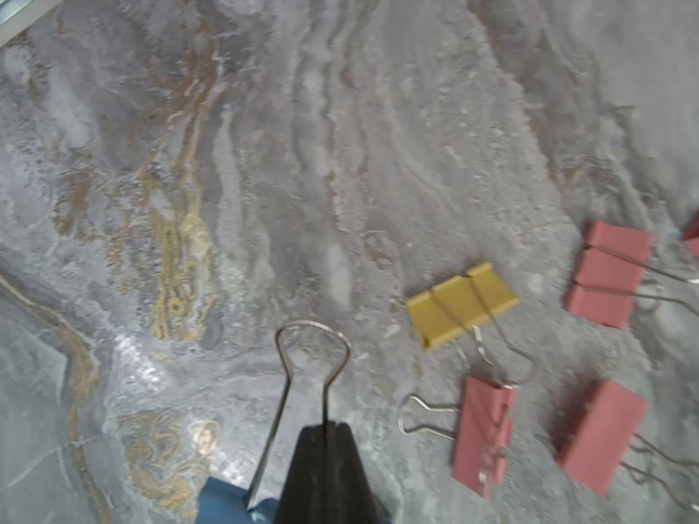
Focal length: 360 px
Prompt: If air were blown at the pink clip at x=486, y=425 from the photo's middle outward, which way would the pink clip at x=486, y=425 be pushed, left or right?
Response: right

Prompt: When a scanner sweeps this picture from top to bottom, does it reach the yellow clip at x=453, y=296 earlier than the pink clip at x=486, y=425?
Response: yes

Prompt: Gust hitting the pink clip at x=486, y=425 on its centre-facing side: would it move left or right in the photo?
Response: right

